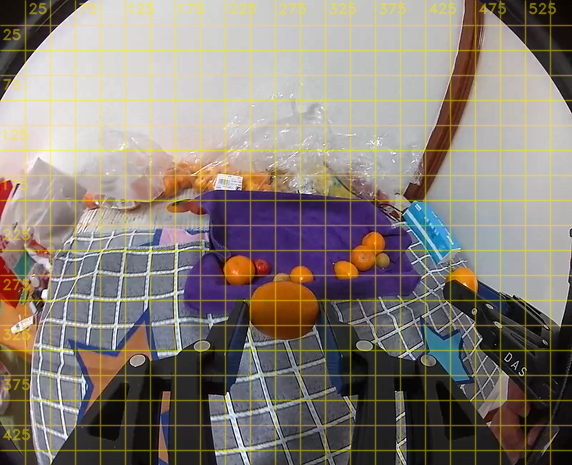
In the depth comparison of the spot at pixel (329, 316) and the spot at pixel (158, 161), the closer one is the spot at pixel (329, 316).
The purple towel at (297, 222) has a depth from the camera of 16 inches.
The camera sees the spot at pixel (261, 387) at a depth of 8 inches.
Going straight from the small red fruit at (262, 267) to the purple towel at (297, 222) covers 6 inches.
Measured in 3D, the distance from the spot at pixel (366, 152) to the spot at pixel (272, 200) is 8 inches.
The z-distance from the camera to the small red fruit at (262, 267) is 12 inches.
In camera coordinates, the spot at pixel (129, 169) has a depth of 10 inches.
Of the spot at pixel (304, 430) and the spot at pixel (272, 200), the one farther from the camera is the spot at pixel (272, 200).
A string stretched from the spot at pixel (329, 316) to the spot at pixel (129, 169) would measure 12 inches.
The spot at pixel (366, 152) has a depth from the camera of 15 inches.
